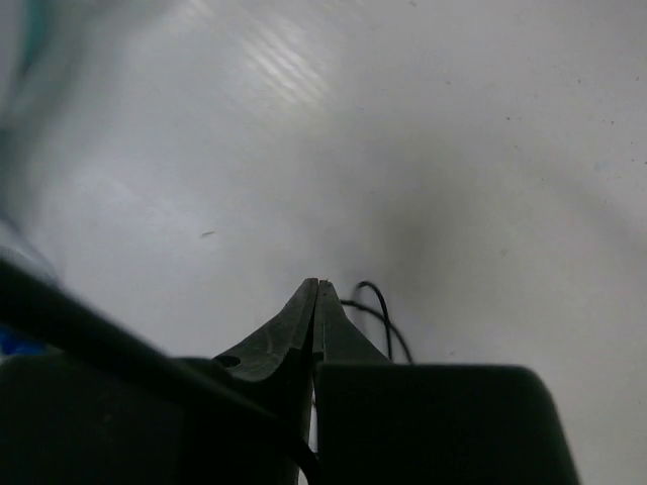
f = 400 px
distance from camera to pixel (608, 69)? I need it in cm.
Maybe 17.3 centimetres.

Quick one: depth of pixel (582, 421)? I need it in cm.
Maybe 22.8 centimetres.

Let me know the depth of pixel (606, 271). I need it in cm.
Roughly 20.0 centimetres from the viewpoint.

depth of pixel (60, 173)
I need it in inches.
Approximately 7.4 inches.

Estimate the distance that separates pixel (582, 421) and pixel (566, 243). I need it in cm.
It comes to 11.2 centimetres.

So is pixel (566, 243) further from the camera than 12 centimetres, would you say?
Yep

